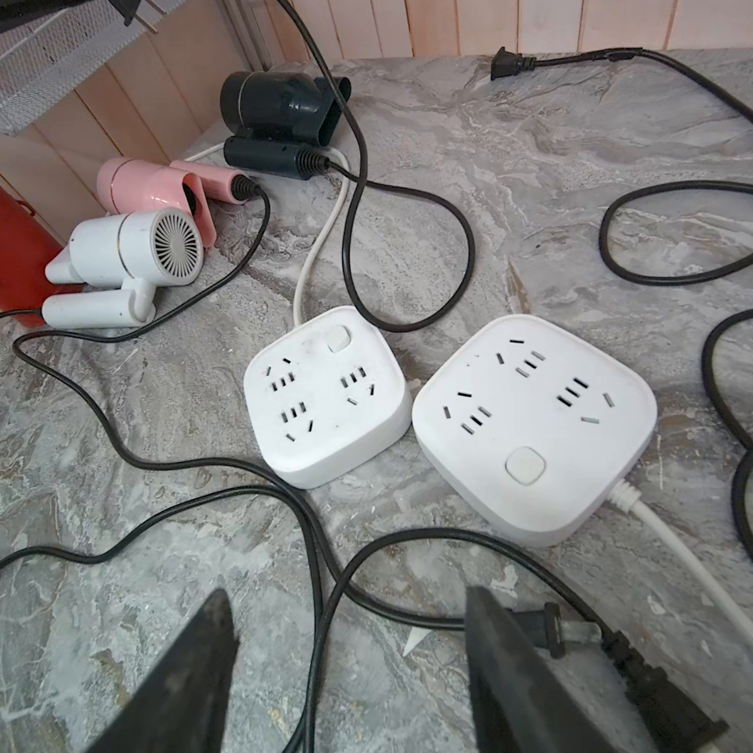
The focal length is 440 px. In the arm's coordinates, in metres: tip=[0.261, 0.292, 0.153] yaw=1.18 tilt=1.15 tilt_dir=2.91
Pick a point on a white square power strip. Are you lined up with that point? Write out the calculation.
White square power strip: pixel (535, 417)
Going straight down, the gripper lands at: (454, 673)
Offset right in the image: about 0.057 m
Offset up in the image: about 0.097 m
Image right, in the arm's axes = (cos(yaw), sin(yaw)) = (cos(1.18), sin(1.18)) = (0.381, 0.925)
Image up, in the arm's axes = (-sin(yaw), cos(yaw)) = (-0.925, 0.381)
Move = offset right * image right + offset up * image up = 0.057 * (0.381, 0.925) + 0.097 * (-0.925, 0.381) = (-0.068, 0.090) m
Target = tip + move = (0.261, 0.292) + (-0.068, 0.090) = (0.193, 0.382) m
Distance to move = sqrt((-0.068)^2 + 0.090^2) = 0.113 m
Lined up (within 0.02 m)? 0.113 >= 0.02, so no
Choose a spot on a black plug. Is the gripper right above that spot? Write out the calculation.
Black plug: pixel (682, 729)
Going straight down, the gripper lands at: (454, 673)
Offset right in the image: about 0.080 m
Offset up in the image: about -0.018 m
Image right, in the arm's axes = (cos(yaw), sin(yaw)) = (cos(1.18), sin(1.18)) = (0.381, 0.925)
Image up, in the arm's axes = (-sin(yaw), cos(yaw)) = (-0.925, 0.381)
Move = offset right * image right + offset up * image up = 0.080 * (0.381, 0.925) + (-0.018) * (-0.925, 0.381) = (0.047, 0.067) m
Target = tip + move = (0.261, 0.292) + (0.047, 0.067) = (0.308, 0.359) m
Distance to move = sqrt(0.047^2 + 0.067^2) = 0.082 m
Lined up (within 0.02 m)? 0.082 >= 0.02, so no
